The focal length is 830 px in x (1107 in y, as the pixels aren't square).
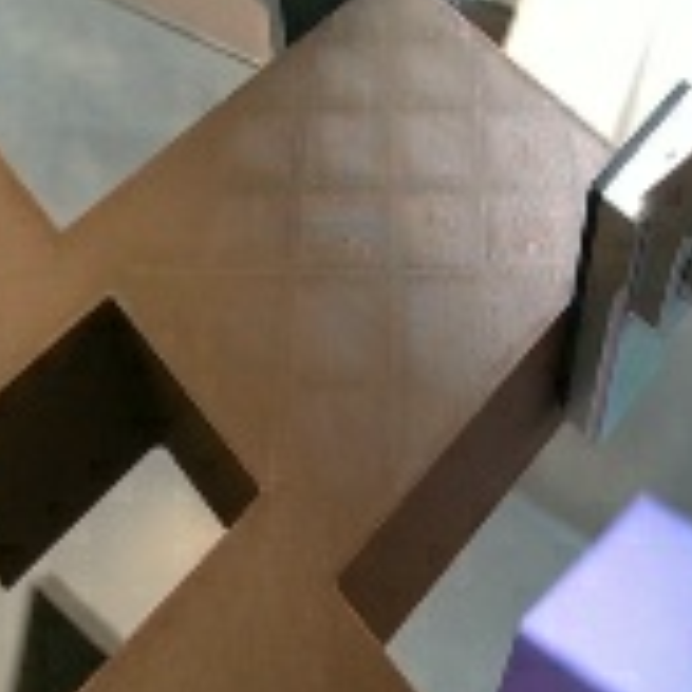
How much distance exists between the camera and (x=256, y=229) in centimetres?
13.1

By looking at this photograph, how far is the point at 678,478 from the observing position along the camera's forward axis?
0.531 metres

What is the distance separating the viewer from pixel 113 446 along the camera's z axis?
0.459ft

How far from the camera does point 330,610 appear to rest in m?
0.100

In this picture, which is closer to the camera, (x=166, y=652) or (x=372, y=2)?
(x=166, y=652)

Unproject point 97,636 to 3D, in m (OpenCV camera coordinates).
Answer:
(-0.058, 0.052, 0.197)

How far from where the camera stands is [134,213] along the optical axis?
13.3cm

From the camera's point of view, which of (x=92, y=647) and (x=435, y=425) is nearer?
(x=435, y=425)

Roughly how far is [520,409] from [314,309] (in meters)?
0.033

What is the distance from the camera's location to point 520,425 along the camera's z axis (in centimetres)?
12.8

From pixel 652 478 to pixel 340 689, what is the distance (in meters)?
0.490

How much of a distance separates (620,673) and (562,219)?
17.7 cm

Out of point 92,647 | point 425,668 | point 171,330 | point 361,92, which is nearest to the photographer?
point 171,330

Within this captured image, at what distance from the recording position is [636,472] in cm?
54.1

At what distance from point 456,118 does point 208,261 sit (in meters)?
0.046

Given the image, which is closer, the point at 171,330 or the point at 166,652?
the point at 166,652

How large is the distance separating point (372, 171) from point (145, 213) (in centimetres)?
3.6

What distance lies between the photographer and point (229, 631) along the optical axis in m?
0.099

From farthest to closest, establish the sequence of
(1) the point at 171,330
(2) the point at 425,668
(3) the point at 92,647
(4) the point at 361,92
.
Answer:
(2) the point at 425,668, (3) the point at 92,647, (4) the point at 361,92, (1) the point at 171,330

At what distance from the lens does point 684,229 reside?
0.103 meters

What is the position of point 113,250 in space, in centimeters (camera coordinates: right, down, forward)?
(-3.5, -1.1, 12.9)

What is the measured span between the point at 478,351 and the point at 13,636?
0.684 feet

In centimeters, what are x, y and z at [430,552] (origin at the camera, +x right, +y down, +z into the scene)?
(1.3, 2.3, 12.2)
